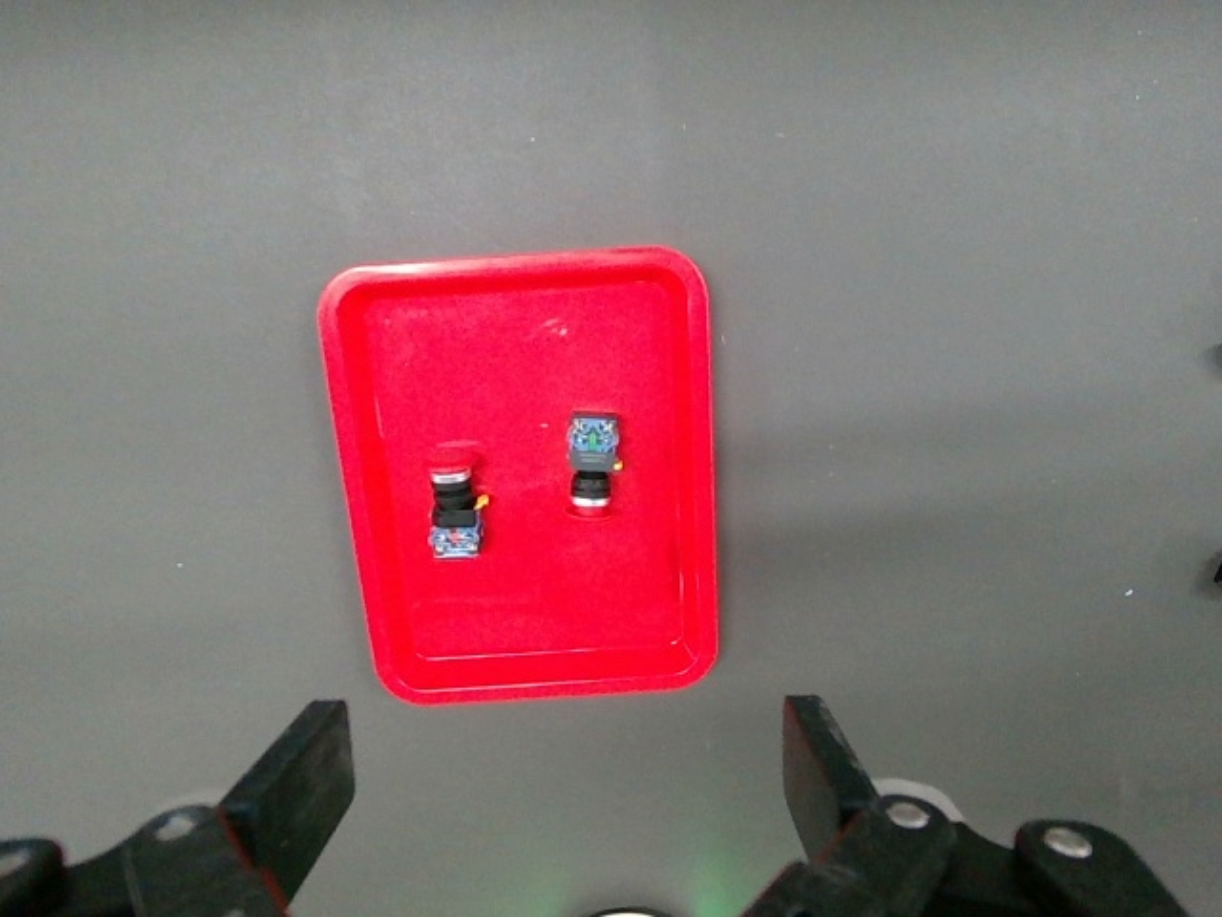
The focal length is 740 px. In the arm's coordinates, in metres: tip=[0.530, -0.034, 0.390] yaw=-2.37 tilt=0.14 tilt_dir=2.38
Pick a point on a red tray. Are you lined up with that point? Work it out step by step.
Red tray: pixel (478, 354)
Spot straight below the gripper: (599, 436)
Offset right in the image ≈ -0.086 m
Offset up in the image ≈ 0.056 m
Image right, in the arm's axes = (cos(yaw), sin(yaw)) = (cos(-2.37), sin(-2.37)) = (-0.717, -0.697)
Image up, in the arm's axes = (-sin(yaw), cos(yaw)) = (0.697, -0.717)
Move = offset right * image right + offset up * image up = -0.086 * (-0.717, -0.697) + 0.056 * (0.697, -0.717) = (0.101, 0.020) m
Goal = tip + move = (0.530, -0.034) + (0.101, 0.020) = (0.631, -0.014) m
Distance to move = sqrt(0.101^2 + 0.020^2) = 0.103 m
Lined up (within 0.02 m)? 0.103 >= 0.02, so no
